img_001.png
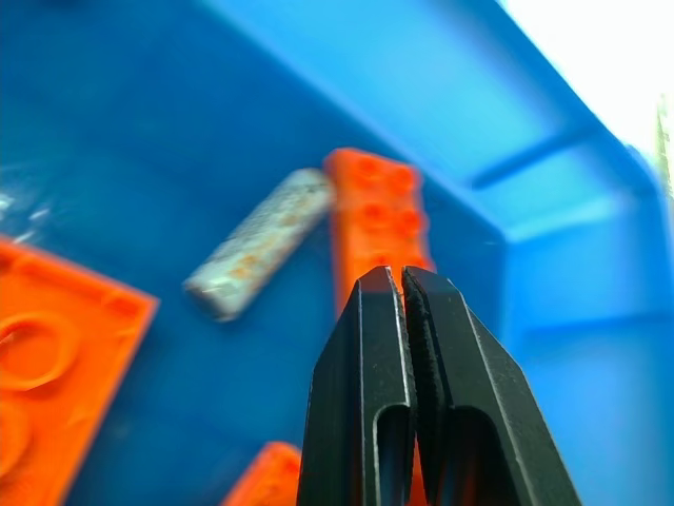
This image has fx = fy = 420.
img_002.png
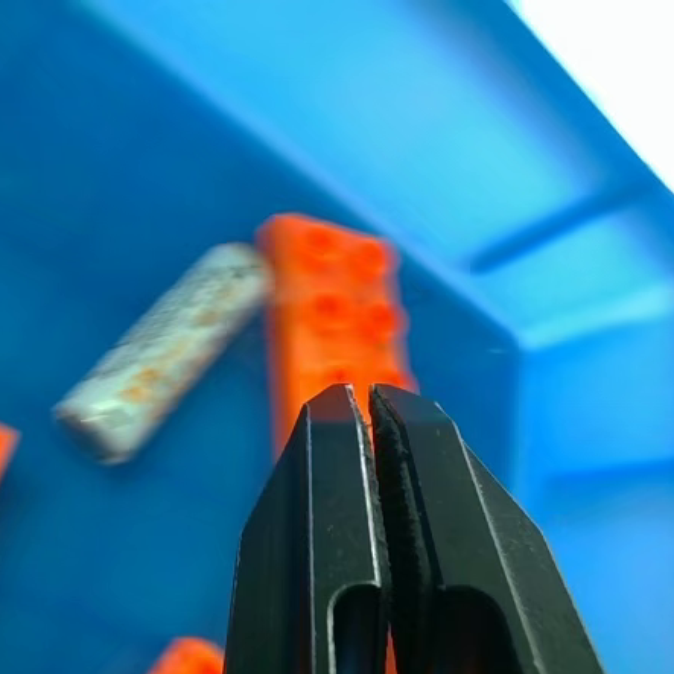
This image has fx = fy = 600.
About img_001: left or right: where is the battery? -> left
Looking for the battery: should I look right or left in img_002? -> left
